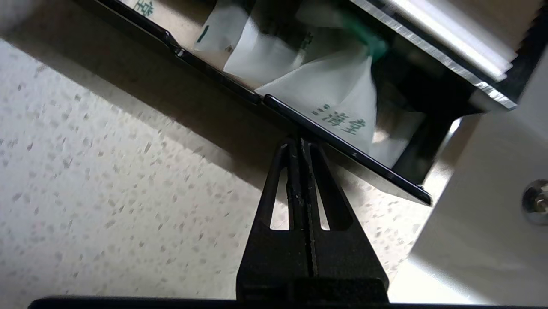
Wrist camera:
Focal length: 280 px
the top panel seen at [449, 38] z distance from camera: 4.1 in.
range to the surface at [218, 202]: 6.5 in.
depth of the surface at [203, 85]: 6.3 in.
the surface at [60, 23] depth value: 5.9 in.
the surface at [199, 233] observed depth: 6.4 in.
